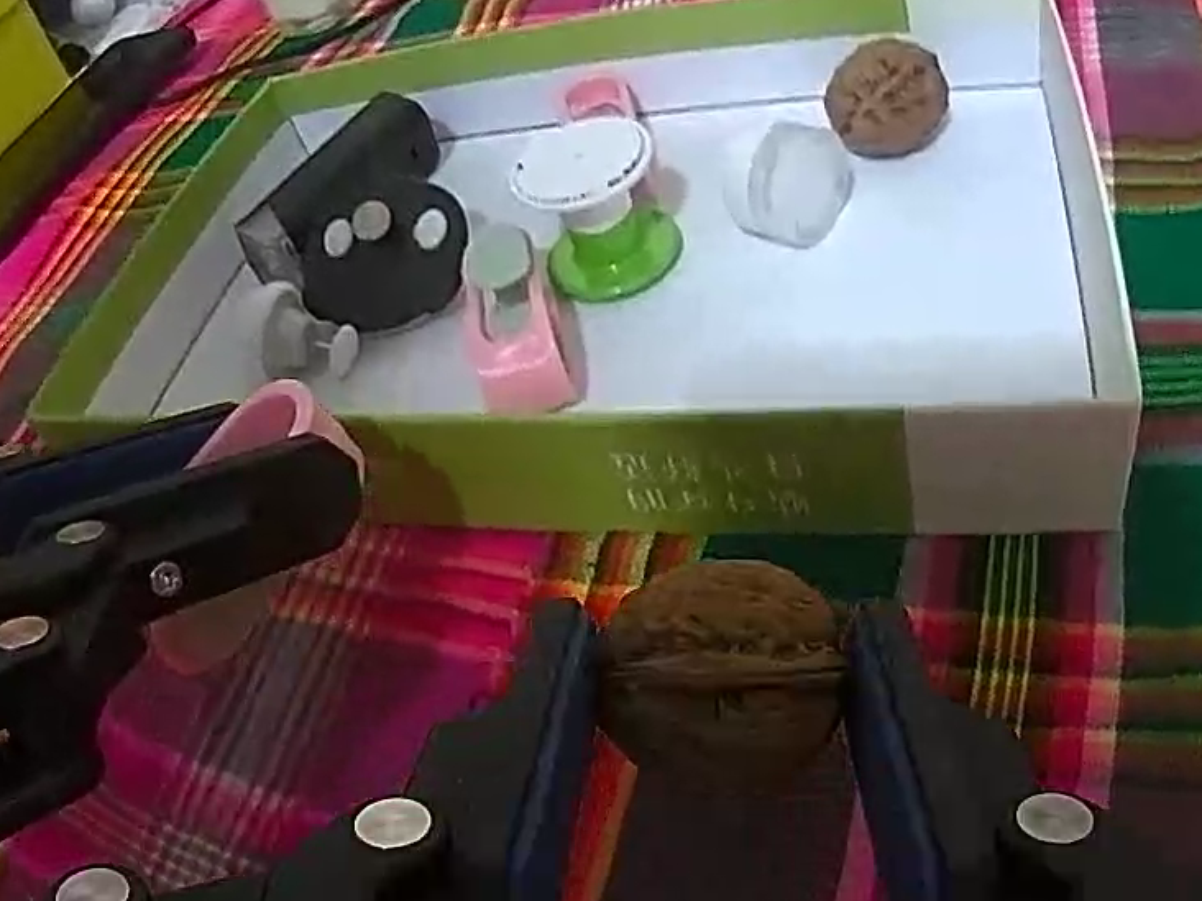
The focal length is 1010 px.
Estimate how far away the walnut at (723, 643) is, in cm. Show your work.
Real size ≈ 2.3 cm
Opposite edges: (718, 761), (727, 560)
Size in the image = √((727 - 718)² + (761 - 560)²) = 201 px
Distance = focal length × real size / size in the image = 1010 × 2.3 / 201 = 11.6 cm
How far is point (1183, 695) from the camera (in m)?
0.14
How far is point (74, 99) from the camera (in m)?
0.42
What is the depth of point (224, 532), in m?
0.13
